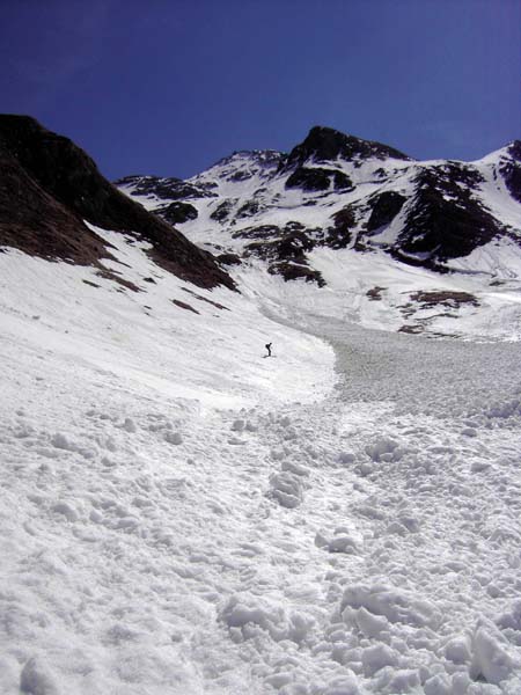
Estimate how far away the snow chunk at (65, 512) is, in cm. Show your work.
Edge pixels: (54, 504), (77, 517)
Real size: about 38.8 cm
Size in the image = sqrt((77 - 54)^2 + (517 - 504)^2) = 26 px
Focal length: about 410 px
Depth = focal length * real size / size in the image = 410 * 38.8 / 26 = 611.8 cm
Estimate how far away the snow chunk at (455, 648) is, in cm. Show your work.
Edge pixels: (458, 636), (458, 664)
Real size: about 29.5 cm
Size in the image = 664 - 636 = 28 px
Depth = focal length * real size / size in the image = 410 * 29.5 / 28 = 432.0 cm
